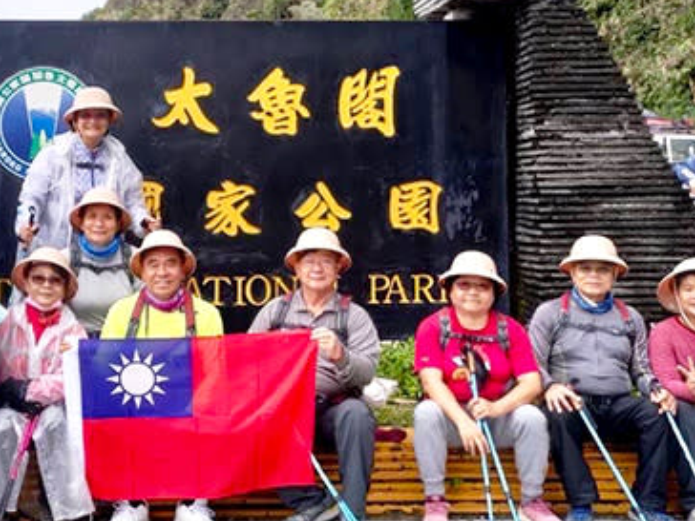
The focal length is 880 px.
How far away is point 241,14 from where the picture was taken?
4043 centimetres

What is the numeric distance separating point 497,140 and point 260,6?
34923 millimetres

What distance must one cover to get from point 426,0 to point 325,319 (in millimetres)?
3070

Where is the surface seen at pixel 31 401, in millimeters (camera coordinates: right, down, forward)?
(-1447, 653, 3891)

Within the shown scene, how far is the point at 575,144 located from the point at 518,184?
438mm

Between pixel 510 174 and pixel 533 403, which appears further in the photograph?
pixel 510 174

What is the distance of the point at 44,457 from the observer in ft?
12.8

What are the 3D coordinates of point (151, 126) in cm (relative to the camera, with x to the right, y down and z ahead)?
(-131, -89, 571)

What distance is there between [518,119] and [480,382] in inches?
91.0

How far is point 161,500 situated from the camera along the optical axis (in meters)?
4.19

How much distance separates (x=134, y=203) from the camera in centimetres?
468

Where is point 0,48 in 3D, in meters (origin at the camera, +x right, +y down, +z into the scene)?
(-2.26, -1.39, 5.42)

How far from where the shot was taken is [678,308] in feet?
15.8

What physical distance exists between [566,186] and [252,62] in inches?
85.6

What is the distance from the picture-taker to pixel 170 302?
13.6 ft

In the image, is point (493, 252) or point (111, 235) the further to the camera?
point (493, 252)

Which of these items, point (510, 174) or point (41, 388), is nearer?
point (41, 388)

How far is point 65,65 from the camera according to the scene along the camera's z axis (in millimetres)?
5539

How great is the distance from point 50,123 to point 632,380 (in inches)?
147

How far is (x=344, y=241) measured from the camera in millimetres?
6015

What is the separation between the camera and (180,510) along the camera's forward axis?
4104mm
